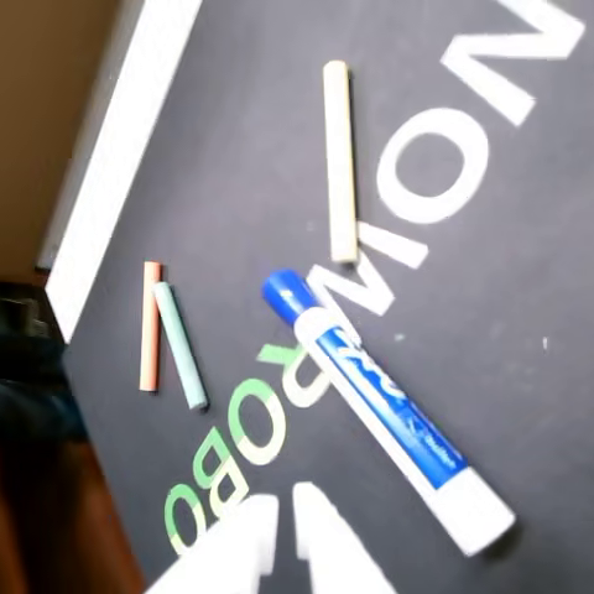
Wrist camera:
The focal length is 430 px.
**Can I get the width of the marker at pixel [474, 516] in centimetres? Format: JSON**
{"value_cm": 1.8}

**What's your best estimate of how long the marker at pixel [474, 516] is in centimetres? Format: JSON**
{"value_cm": 11.7}

